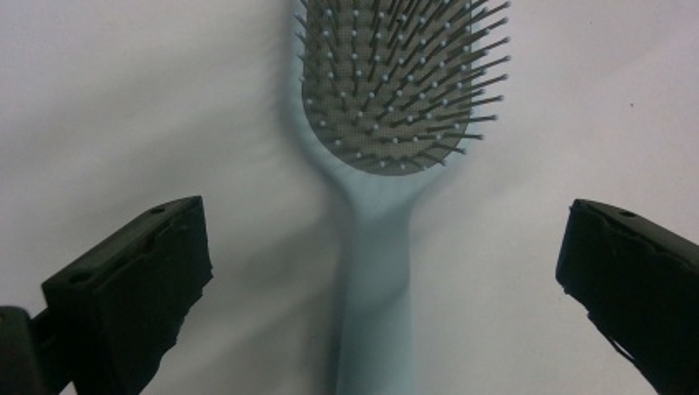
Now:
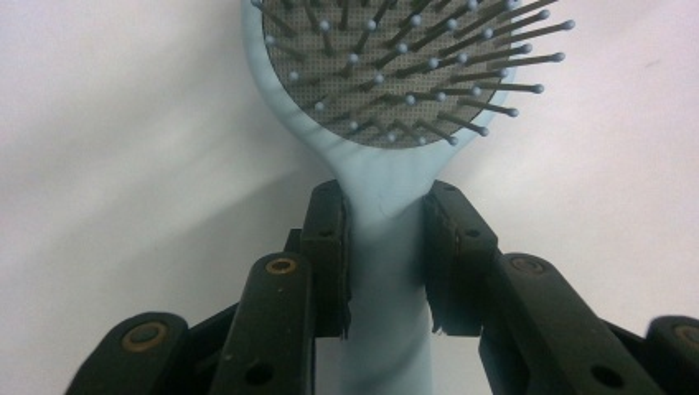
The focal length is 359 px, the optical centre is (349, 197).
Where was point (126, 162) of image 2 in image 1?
[177, 133]
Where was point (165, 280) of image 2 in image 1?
hidden
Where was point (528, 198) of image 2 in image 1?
[522, 205]
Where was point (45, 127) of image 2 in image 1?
[109, 95]
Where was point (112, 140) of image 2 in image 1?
[168, 113]
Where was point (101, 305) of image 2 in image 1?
hidden
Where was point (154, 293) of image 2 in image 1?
hidden
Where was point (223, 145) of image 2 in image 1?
[265, 129]
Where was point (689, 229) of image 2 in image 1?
hidden
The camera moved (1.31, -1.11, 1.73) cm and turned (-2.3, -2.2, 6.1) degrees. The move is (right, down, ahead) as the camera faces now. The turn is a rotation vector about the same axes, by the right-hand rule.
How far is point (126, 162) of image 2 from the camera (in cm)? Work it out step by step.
Match in image 1: (177, 133)
Lens distortion: small
Without the rotation = (177, 133) rotated by (2.3, 2.2, -6.1) degrees = (186, 137)
Shift in x = 186 - 126 = 60 px
Pixels from centre = 186 - 349 = -163 px
Depth = (focal length * move right - pixels from centre * move ahead) / shift = (359 * 1.31 - (-163) * 1.73) / 60 = (470.29 - (-281.99)) / 60 = 752.28 / 60 = 12.5 cm
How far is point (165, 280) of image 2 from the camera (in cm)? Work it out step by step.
Match in image 1: hidden, so can't triangulate
Depth: about 12.2 cm
